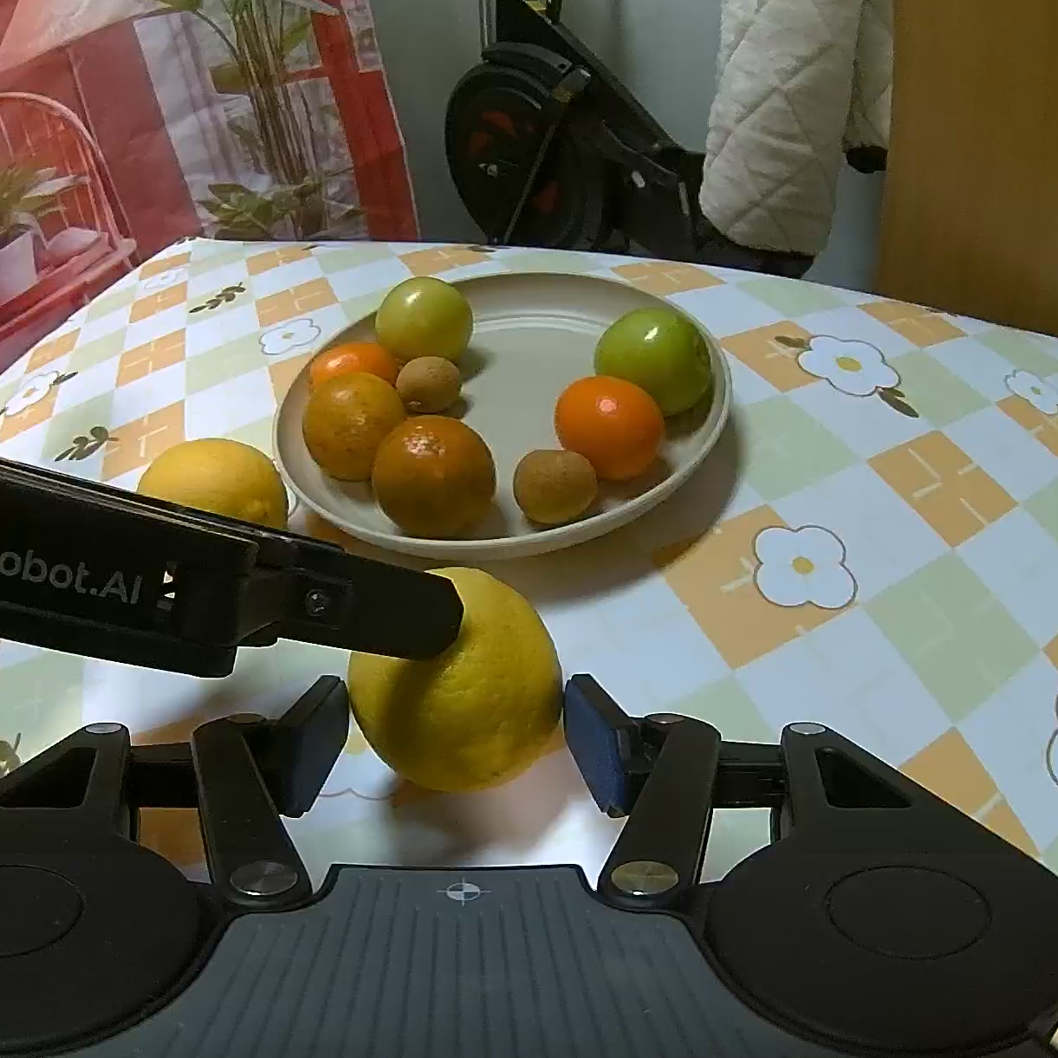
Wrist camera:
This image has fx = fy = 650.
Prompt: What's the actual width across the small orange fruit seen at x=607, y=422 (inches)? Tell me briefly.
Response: About 1.6 inches, judging by the image.

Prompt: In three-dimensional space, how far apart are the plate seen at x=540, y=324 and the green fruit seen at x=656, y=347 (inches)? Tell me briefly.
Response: approx 4.0 inches

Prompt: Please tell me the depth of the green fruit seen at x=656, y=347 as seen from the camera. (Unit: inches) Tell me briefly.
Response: I'd estimate 9.3 inches.

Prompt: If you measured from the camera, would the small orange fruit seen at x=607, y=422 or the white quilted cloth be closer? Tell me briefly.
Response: It looks like the small orange fruit is nearer.

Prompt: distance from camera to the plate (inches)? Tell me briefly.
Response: Close to 12.8 inches.

